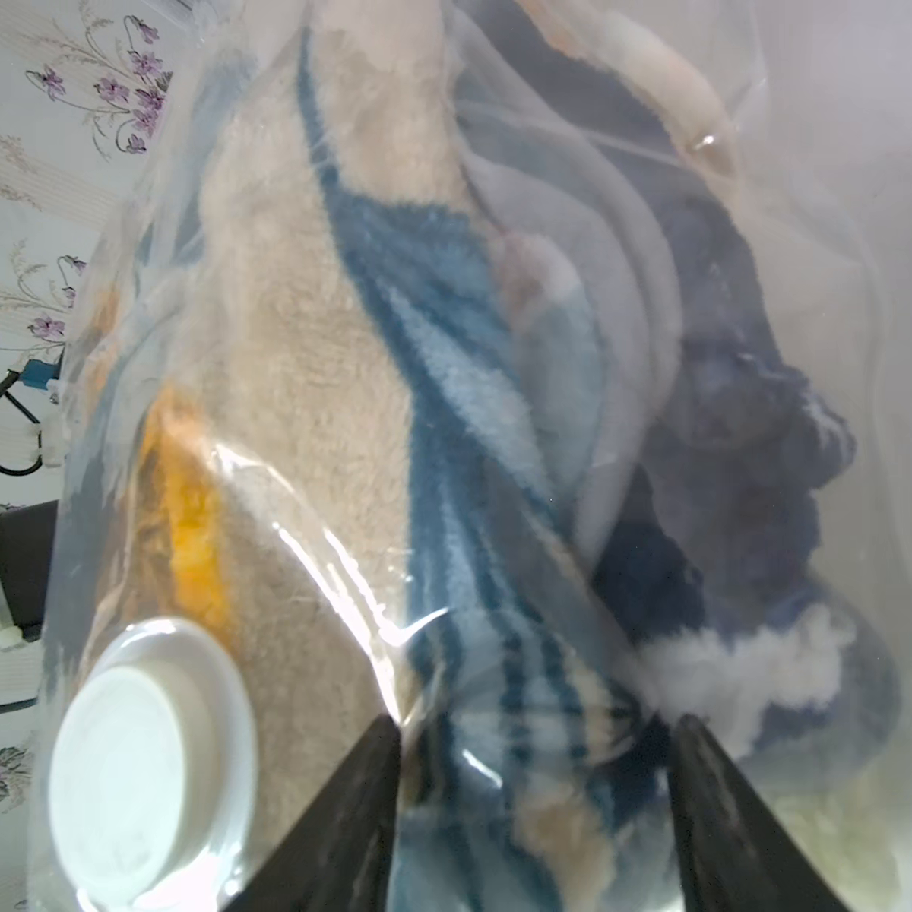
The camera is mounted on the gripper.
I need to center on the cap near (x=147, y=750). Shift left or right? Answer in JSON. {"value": "left"}
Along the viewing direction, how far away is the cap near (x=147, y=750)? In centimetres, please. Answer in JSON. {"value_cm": 9.1}
